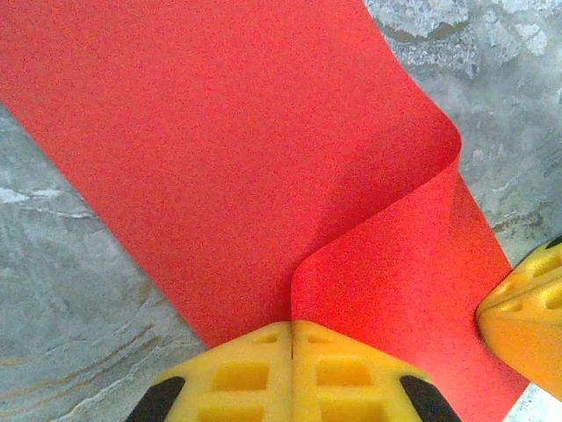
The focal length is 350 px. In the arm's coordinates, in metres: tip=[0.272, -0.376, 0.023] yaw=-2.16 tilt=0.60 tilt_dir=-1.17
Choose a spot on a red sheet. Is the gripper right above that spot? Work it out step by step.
Red sheet: pixel (242, 138)
Where the gripper would land: (284, 336)
Error right in the image ≈ -0.012 m
Error up in the image ≈ 0.054 m
Image right, in the arm's axes = (cos(yaw), sin(yaw)) = (cos(-2.16), sin(-2.16)) = (-0.556, -0.831)
Image up, in the arm's axes = (-sin(yaw), cos(yaw)) = (0.831, -0.556)
Move = error right × image right + error up × image up = -0.012 × (-0.556, -0.831) + 0.054 × (0.831, -0.556) = (0.052, -0.020) m
New position = tip + move = (0.272, -0.376) + (0.052, -0.020) = (0.324, -0.396) m
Length of the move = √(0.052² + (-0.020)²) = 0.056 m
Lined up (within 0.02 m)? 0.056 ≥ 0.02, so no
